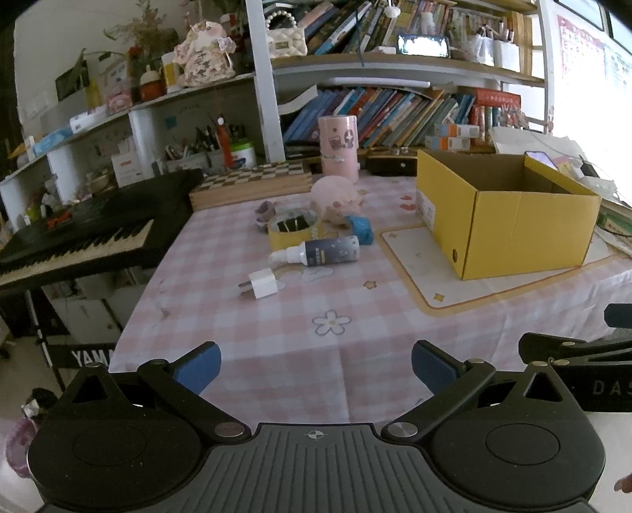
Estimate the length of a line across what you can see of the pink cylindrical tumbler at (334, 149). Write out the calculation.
Physical size ≈ 8.4 cm
Endpoints: (320, 151), (358, 148)
Size in pixels = sqrt((358 - 320)^2 + (151 - 148)^2) = 38 px
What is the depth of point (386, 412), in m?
0.37
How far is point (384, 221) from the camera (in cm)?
48.7
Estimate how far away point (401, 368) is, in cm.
31.1
